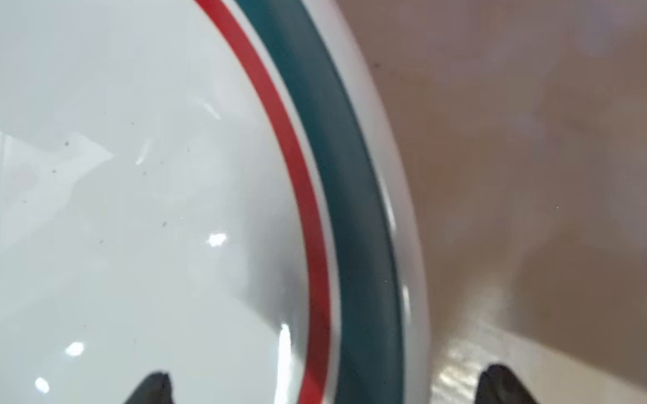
How far apart, point to point, are the spot at (319,268) and the spot at (501,288) in centimetres? Round it. Number only.
4
Work out how far the spot at (290,376) is from the spot at (481,50). I need it in centimetres. Round it. Number only.
7
If you measured from the camera, how much farther would the spot at (501,288) be than the spot at (624,86) in centimetres? Round it. Number only.
2
Guess how far the spot at (100,135) is from the lens. I need it in centimetres. Round it. Number only.
13
What is the Euclidean distance between the spot at (100,135) and the spot at (624,86) in centimetres? Round it. Number only.
11
Tell me how far into the scene the spot at (290,376) sits, measured from the camera. I need it in centimetres. Round it. Number only.
12
